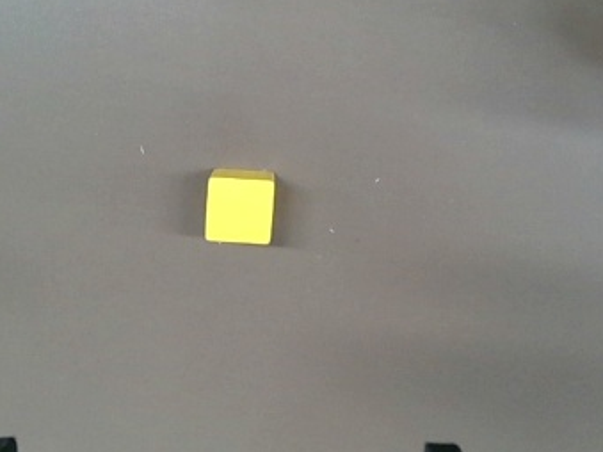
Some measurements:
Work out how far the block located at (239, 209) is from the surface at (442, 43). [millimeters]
approximately 205 mm

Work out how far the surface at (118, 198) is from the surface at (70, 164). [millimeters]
approximately 48 mm

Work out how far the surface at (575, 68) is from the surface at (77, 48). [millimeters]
approximately 393 mm

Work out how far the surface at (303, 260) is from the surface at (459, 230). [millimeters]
approximately 131 mm

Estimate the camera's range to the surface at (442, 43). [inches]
approximately 21.2 in

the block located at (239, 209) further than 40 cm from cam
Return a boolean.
true

